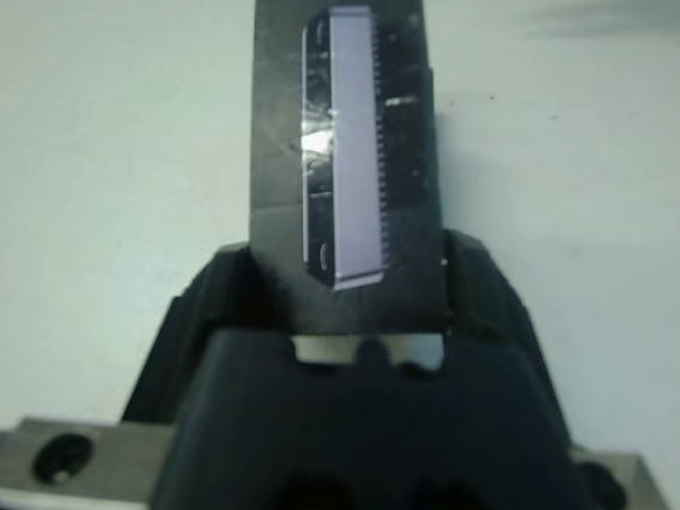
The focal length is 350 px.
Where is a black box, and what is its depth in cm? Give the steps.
Position in the image: (346, 232)
Edges: (252, 164), (435, 155)
Apparent size = sqrt((435 - 252)^2 + (164 - 155)^2) = 183 px
True size ≈ 5.2 cm
Depth = focal length * true size / apparent size = 350 * 5.2 / 183 = 9.9 cm
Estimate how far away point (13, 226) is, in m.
0.160
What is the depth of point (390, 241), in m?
0.093
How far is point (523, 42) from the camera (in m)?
0.189
